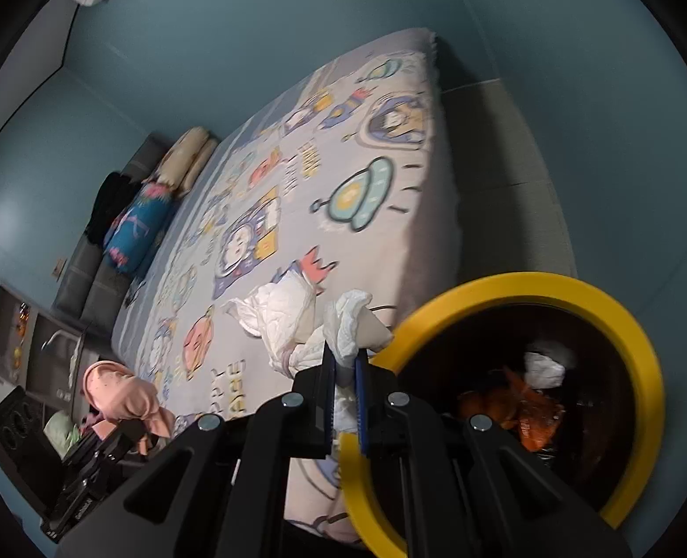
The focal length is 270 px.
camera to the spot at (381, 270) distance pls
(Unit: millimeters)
357
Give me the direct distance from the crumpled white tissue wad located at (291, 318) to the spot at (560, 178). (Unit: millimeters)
838
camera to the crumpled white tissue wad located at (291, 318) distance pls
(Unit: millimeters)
147
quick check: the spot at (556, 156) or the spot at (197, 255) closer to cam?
spot at (556, 156)
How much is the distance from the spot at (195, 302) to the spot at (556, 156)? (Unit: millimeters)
1129
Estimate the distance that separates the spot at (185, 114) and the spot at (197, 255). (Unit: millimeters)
1726
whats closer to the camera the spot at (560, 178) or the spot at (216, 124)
spot at (560, 178)
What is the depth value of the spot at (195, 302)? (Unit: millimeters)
690
